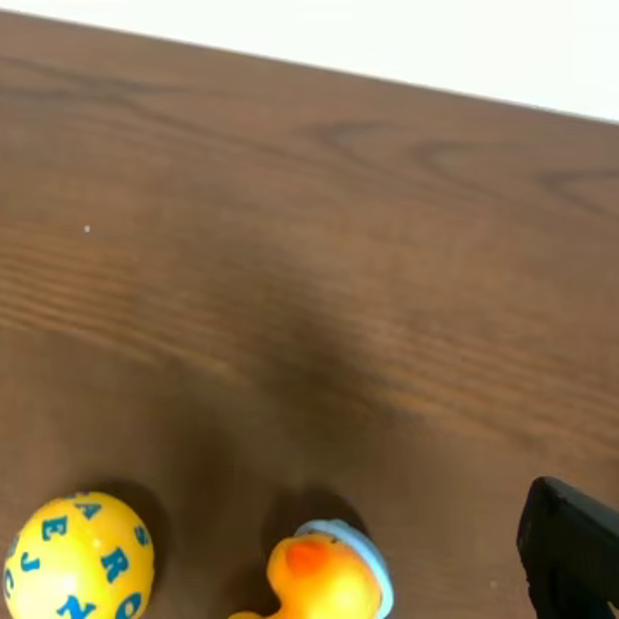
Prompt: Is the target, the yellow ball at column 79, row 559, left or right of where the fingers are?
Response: left

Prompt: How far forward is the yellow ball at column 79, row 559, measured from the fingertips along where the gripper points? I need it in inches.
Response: 3.6 inches

